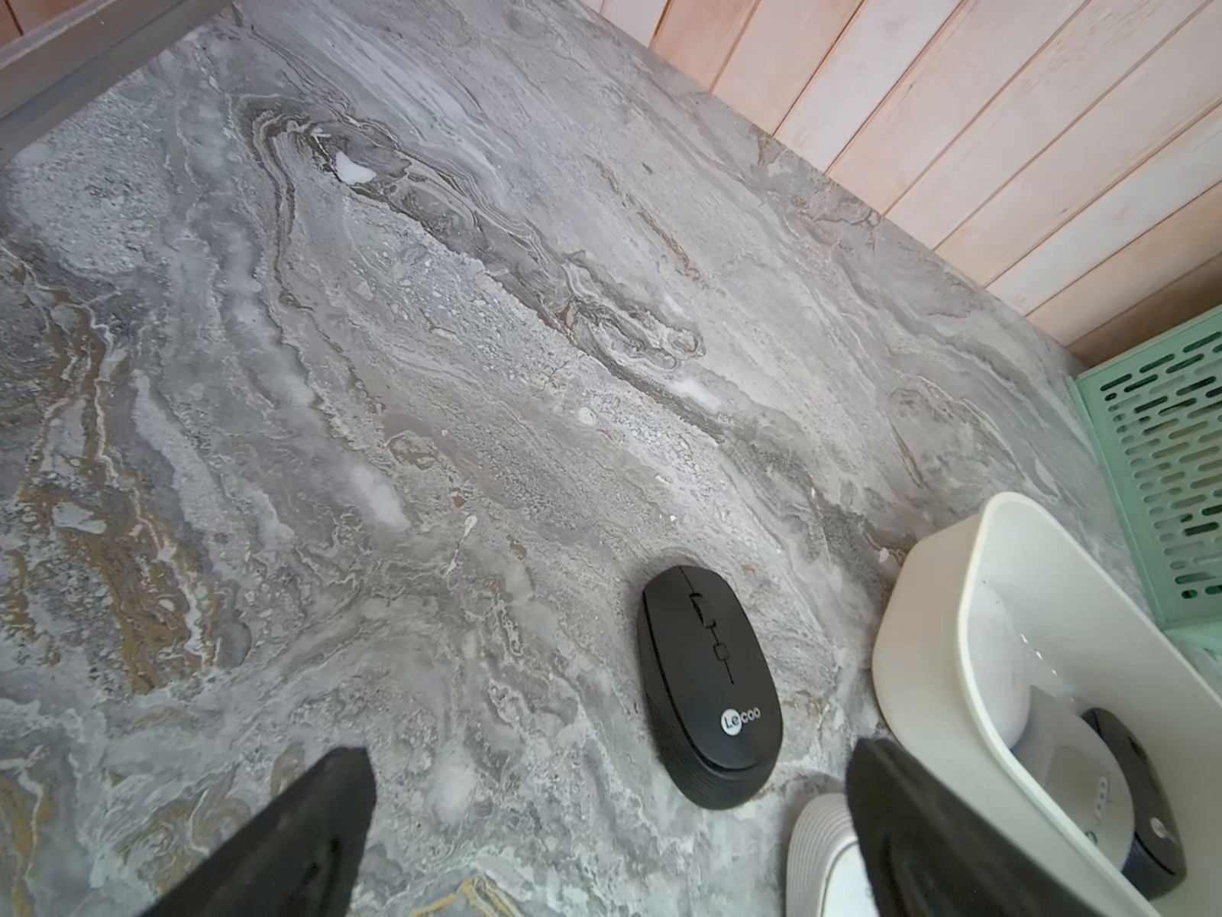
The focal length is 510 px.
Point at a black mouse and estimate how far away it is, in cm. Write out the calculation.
Location: (712, 701)
Endpoints: (646, 703), (767, 668)
Size in the image = √((767 − 646)² + (703 − 668)²) = 126 px
Real size ≈ 5.6 cm
Distance = focal length × real size / size in the image = 510 × 5.6 / 126 = 22.7 cm
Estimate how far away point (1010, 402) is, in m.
0.47
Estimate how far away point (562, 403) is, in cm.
27.1
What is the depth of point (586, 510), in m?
0.25
